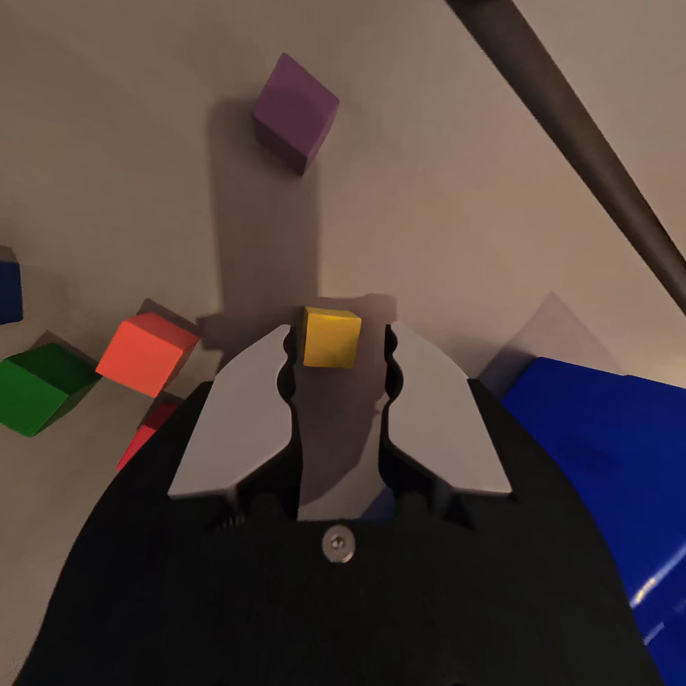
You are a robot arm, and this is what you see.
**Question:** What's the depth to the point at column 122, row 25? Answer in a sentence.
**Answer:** By my estimate, the point at column 122, row 25 is 11.1 cm from the camera.

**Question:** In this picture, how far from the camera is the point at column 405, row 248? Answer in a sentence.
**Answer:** The distance between the camera and the point at column 405, row 248 comes out to 15.6 cm.

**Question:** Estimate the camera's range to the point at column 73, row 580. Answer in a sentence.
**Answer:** In this image, the depth of the point at column 73, row 580 is roughly 4.9 cm.

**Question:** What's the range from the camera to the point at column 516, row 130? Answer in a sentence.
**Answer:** The depth of the point at column 516, row 130 is 15.2 cm.

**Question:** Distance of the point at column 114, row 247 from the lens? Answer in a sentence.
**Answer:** The z-distance from the camera to the point at column 114, row 247 is 12.9 cm.

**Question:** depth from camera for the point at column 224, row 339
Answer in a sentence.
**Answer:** Relative to the camera, the point at column 224, row 339 sits at a depth of 14.9 cm.

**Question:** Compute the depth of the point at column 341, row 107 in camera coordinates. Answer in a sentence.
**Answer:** The depth of the point at column 341, row 107 is 13.3 cm.

